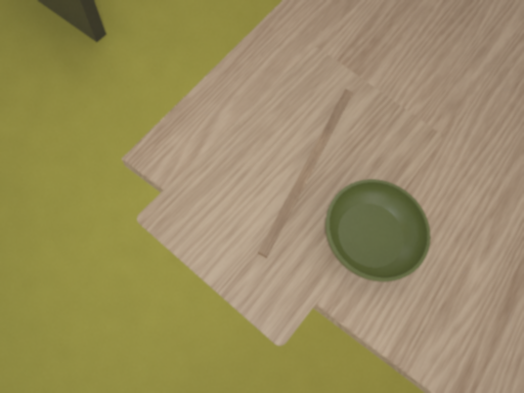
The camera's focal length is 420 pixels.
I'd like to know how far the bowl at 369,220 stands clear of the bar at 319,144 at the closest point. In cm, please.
4.5
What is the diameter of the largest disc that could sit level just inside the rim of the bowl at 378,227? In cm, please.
13.0
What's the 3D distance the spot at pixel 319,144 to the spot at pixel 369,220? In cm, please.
13.1
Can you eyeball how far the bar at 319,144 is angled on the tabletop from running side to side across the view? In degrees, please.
63
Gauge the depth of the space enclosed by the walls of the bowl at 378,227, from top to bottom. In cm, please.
3.0
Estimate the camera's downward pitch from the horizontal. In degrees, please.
68
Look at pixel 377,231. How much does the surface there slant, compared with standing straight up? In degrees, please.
90
